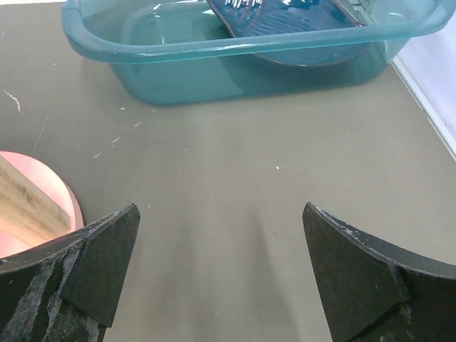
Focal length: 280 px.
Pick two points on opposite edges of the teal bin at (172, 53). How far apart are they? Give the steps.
Physical span ≈ 29.8 cm
Opposite edges: (78, 52), (397, 52)
Apparent span = 397 - 78 = 319 px
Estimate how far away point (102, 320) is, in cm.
10.7
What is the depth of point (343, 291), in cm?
10.1
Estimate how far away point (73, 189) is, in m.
0.24
